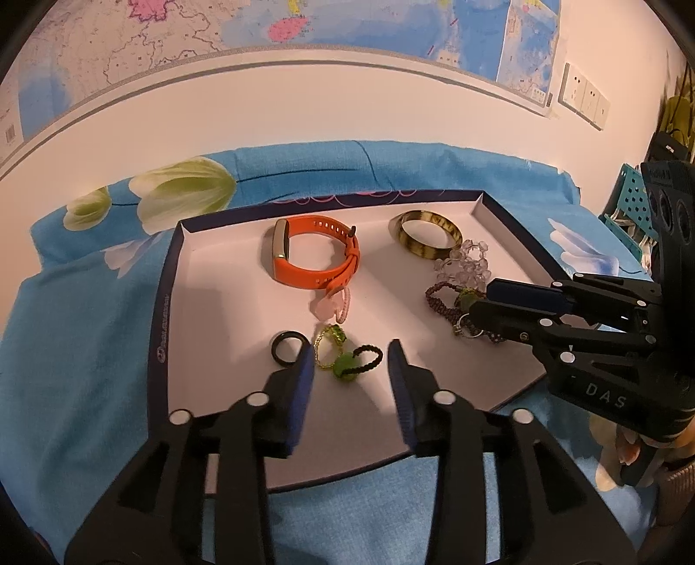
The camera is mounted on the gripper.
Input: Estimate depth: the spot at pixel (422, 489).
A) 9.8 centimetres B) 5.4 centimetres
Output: A)
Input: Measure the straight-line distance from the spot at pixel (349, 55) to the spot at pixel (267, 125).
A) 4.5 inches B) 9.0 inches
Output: A)
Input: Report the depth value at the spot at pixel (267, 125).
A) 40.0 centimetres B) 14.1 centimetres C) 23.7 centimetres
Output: C)
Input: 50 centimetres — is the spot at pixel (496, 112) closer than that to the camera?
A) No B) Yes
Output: B)
